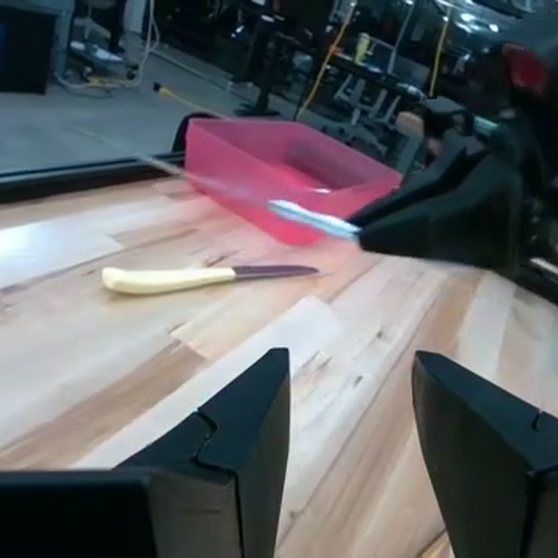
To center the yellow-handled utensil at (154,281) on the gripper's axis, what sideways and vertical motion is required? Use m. It's 0.121 meters to the left and 0.067 meters down in the gripper's frame.
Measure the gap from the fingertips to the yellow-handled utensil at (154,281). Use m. Estimated at 0.283 meters.
